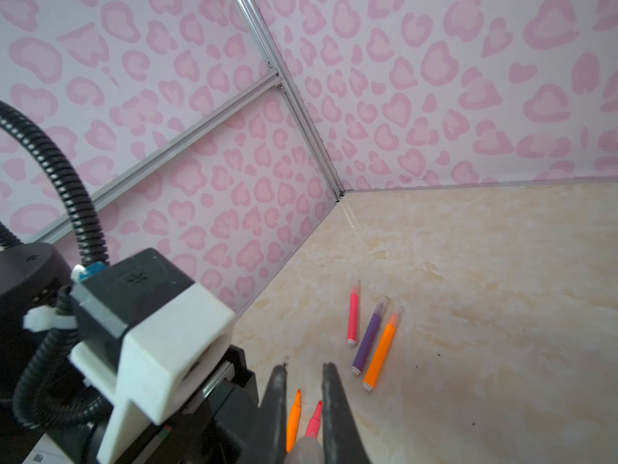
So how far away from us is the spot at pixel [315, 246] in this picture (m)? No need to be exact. 0.72 m or so.
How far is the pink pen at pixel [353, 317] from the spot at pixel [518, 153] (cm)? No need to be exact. approx 44 cm
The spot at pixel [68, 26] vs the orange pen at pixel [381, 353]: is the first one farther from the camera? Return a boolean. true
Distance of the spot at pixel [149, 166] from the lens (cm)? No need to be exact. The spot at pixel [149, 166] sits about 56 cm away.
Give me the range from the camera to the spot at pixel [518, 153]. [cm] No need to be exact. I'd say 52 cm.
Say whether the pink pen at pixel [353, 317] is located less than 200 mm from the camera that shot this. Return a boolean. false
